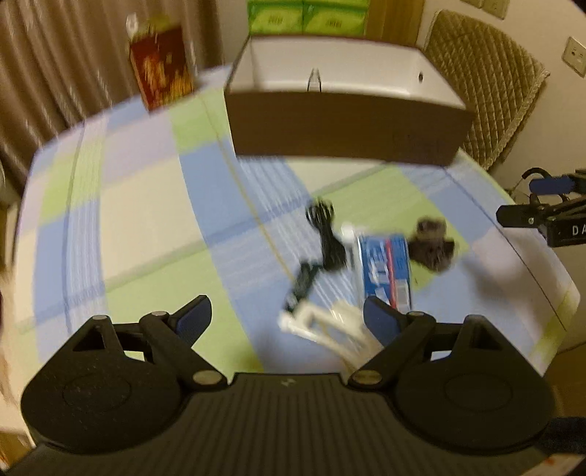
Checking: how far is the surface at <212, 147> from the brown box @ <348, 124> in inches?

8.3

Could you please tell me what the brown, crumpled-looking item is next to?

It is next to the blue rectangular item, on its right.

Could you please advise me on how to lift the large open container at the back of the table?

Hold it by two opposite sides and keep it level as you lift.

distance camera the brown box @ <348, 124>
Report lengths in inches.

12.7

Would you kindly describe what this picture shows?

A dark gripper reaches over a pale table holding a few small objects, with a brown open box towards the back.

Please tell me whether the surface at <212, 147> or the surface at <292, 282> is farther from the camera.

surface at <212, 147>

